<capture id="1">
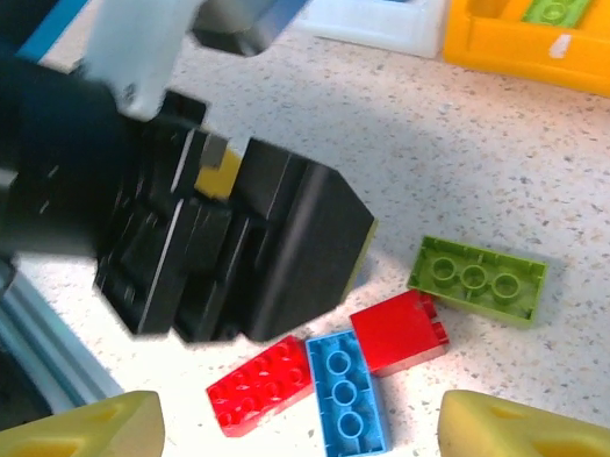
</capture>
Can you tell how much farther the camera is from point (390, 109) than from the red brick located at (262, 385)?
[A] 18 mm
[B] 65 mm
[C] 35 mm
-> [B]
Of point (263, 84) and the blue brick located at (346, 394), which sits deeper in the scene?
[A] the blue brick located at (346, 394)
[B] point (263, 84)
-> [B]
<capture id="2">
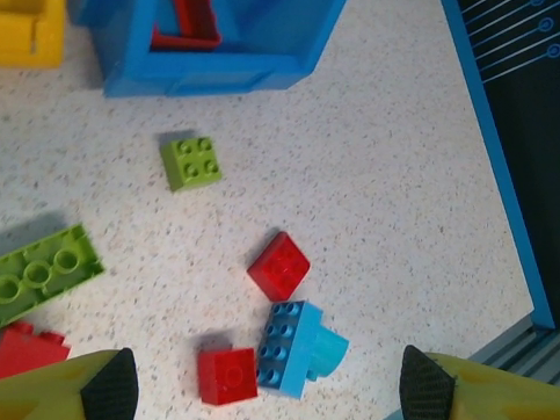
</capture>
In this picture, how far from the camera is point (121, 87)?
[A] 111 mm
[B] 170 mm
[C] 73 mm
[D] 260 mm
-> [D]
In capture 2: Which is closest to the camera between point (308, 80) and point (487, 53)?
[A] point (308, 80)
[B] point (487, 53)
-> [A]
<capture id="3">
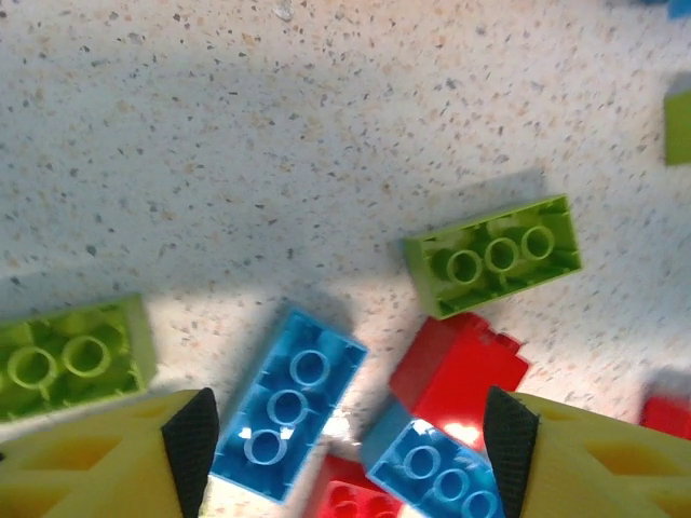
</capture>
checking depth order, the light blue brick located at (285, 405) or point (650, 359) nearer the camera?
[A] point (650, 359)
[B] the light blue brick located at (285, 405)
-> [B]
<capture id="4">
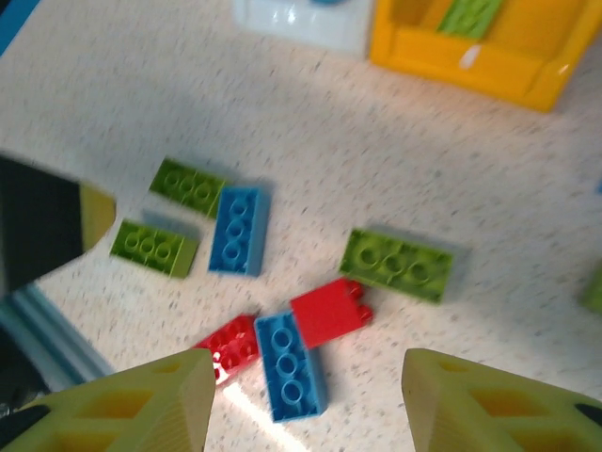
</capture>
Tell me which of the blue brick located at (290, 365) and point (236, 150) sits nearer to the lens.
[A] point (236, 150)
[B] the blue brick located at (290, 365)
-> [B]
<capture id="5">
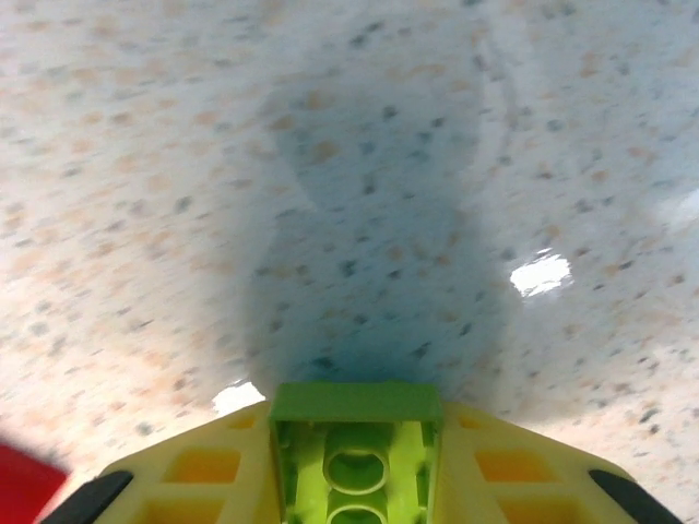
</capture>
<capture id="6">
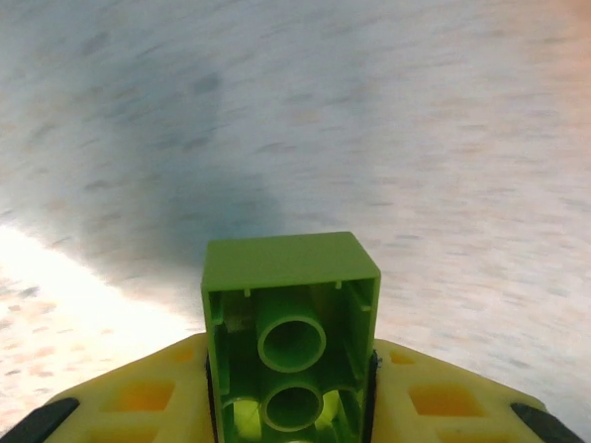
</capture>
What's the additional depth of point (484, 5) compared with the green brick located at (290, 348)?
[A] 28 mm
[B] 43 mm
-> [B]
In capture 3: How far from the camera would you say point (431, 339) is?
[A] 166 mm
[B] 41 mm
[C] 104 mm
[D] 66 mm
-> [A]
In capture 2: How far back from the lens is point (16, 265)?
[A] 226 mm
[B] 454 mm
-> [A]
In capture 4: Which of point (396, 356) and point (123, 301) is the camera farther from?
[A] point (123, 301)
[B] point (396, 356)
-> [A]
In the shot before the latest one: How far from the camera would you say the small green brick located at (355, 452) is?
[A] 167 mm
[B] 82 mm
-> [B]
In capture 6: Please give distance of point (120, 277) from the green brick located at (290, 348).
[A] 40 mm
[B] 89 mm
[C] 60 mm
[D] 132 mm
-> [C]
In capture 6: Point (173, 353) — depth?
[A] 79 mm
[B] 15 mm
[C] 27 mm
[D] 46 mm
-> [A]
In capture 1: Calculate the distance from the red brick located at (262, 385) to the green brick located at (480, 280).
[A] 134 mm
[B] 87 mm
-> [A]
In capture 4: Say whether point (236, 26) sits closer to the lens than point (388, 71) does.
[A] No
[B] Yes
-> [A]
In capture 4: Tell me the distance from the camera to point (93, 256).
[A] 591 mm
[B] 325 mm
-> [B]
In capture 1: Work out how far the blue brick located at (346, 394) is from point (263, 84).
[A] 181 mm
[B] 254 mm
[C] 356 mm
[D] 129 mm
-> [B]
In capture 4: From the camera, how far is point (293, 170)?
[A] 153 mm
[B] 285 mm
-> [B]
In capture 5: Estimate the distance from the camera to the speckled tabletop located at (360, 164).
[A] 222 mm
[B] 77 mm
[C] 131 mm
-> [B]
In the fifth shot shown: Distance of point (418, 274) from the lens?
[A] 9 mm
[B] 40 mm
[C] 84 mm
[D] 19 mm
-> [C]
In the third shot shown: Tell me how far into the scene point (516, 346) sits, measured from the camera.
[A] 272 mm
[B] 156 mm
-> [B]
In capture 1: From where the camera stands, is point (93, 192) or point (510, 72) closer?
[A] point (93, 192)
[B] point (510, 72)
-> [A]
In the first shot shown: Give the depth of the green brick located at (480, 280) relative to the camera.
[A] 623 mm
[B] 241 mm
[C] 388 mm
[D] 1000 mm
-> [B]
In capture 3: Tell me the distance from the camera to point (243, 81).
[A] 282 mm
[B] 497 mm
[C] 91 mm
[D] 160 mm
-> [D]
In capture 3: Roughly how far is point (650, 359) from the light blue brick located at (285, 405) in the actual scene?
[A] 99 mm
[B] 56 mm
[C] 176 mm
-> [C]
